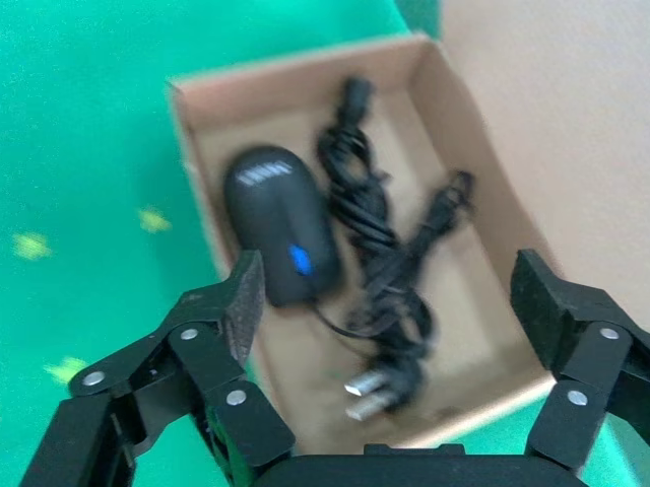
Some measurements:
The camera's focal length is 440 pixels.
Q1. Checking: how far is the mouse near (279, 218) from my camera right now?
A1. 29 centimetres.

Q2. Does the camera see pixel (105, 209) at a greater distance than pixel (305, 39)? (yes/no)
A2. No.

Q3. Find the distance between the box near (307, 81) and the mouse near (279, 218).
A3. 11 centimetres.

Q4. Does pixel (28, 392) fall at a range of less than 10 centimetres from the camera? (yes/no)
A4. No.

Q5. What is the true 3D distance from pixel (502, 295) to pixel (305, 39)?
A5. 27 centimetres.

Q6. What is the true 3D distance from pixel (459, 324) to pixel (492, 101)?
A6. 16 centimetres.

